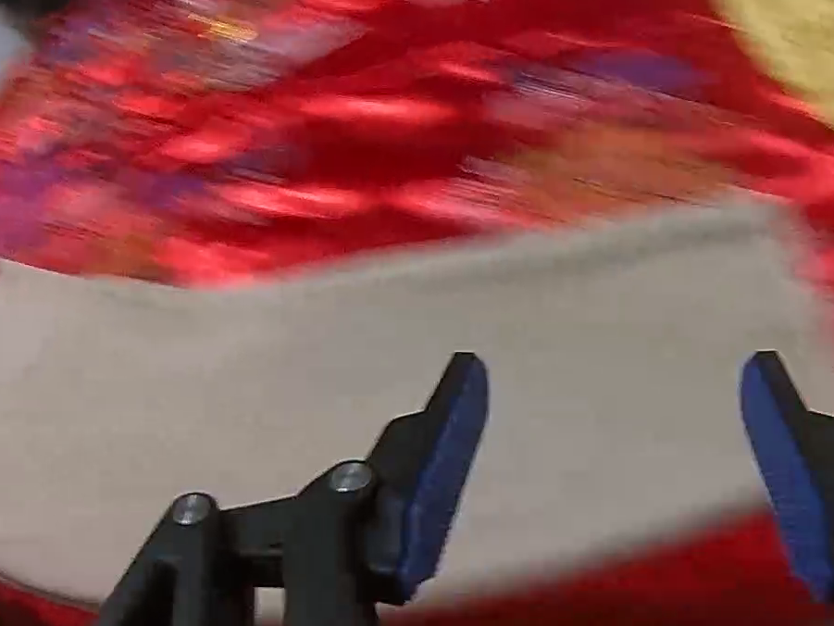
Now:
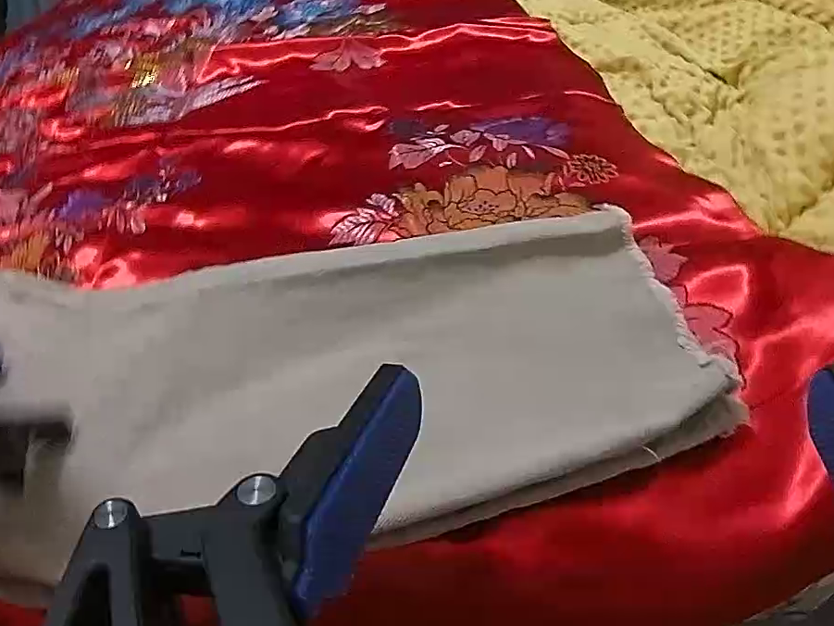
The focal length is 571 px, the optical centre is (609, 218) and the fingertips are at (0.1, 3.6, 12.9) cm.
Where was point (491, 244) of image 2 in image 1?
[629, 243]
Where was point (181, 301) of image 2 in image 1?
[288, 301]
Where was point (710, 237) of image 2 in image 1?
out of view
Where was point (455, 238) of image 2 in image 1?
[591, 230]
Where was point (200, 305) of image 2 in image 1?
[308, 304]
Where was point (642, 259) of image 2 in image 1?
[783, 255]
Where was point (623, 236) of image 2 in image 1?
[763, 230]
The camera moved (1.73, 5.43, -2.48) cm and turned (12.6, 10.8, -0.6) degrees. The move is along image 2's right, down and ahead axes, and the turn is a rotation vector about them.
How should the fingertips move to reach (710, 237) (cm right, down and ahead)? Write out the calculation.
Same point in image 1: out of view, so can't triangulate
Depth ≈ 33.7 cm
Right of the camera = (x - centre x) · depth / focal length = (710 - 609) · 33.7 / 571 = 6.0 cm
Down from the camera = (y - centre y) · depth / focal length = (237 - 218) · 33.7 / 571 = 1.1 cm
From the fingertips = (right, down, depth) - fingertips = (6.0, 1.1, 33.7) - (0.1, 3.6, 12.9) = (5.9, -2.5, 20.8) cm
Is that point where the fingertips would close? no
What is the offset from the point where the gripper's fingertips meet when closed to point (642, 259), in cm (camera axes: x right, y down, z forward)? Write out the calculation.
Same point in image 1: (783, 255)
Lens distortion: small
With the camera's turn undone = (783, 255) rotated by (-12.6, -10.8, 0.6) degrees = (673, 383)
Disparity in y = 383 - 259 = 124 px
Pixels from centre = 383 - 218 = 165 px
Depth = (focal length · move down - pixels from centre · move ahead) / disparity = (571 · 5.43 - 165 · (-2.48)) / 124 = (3100.53 - (-409.2)) / 124 = 3509.73 / 124 = 28.3 cm
Right of the camera = (x - centre x) · depth / focal length = (642 - 609) · 28.3 / 571 = 1.6 cm
Down from the camera = (y - centre y) · depth / focal length = (259 - 218) · 28.3 / 571 = 2.0 cm
From the fingertips = (right, down, depth) - fingertips = (1.6, 2.0, 28.3) - (0.1, 3.6, 12.9) = (1.5, -1.6, 15.4) cm
Is that point where the fingertips would close? no
